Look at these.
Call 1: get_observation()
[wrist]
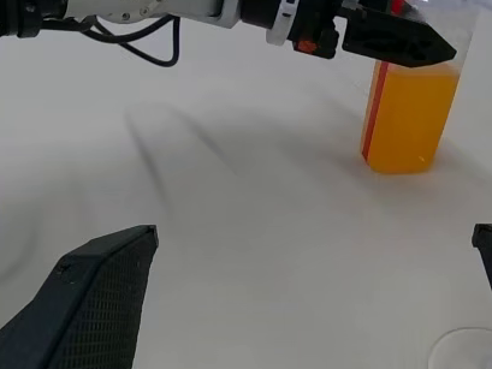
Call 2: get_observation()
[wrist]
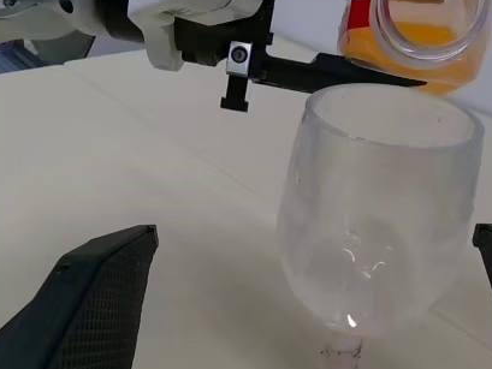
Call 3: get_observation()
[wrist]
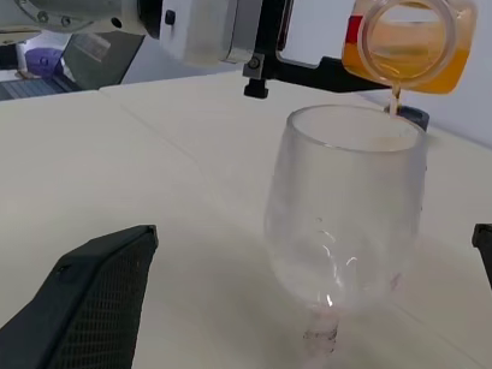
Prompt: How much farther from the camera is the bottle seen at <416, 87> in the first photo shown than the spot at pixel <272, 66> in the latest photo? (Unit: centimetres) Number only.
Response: 10.9

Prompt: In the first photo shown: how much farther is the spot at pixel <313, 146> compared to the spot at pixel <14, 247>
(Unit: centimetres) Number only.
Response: 10.5

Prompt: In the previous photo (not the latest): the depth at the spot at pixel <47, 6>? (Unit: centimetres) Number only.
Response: 18.8

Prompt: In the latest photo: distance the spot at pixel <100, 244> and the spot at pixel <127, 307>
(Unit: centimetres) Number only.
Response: 1.2

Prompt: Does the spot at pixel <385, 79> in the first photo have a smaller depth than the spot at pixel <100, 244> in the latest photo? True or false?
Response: false

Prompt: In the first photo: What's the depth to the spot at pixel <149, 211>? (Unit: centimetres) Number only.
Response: 33.3

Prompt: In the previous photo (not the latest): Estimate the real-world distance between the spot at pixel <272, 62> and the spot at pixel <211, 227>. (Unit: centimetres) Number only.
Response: 22.0

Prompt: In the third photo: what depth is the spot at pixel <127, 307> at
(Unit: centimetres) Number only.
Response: 8.6

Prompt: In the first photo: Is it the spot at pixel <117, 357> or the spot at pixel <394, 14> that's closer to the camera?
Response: spot at pixel <117, 357>

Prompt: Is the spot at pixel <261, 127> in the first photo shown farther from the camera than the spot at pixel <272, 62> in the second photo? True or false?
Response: true

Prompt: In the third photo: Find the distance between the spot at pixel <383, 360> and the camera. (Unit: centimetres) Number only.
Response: 31.2

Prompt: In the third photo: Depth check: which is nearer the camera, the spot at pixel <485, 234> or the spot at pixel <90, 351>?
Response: spot at pixel <90, 351>

